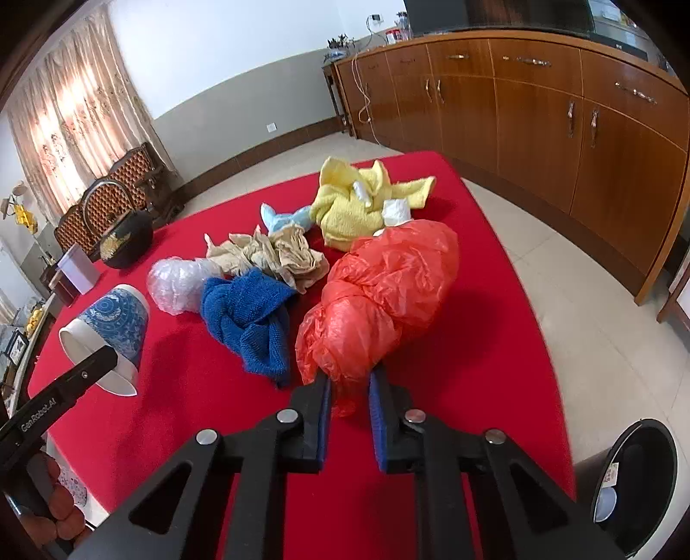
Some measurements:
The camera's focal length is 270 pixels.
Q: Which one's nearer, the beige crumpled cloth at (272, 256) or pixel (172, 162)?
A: the beige crumpled cloth at (272, 256)
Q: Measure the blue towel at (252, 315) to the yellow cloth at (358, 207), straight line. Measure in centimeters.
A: 11.5 cm
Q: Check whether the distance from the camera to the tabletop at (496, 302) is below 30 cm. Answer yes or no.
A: yes
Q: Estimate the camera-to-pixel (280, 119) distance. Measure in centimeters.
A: 207.7 cm
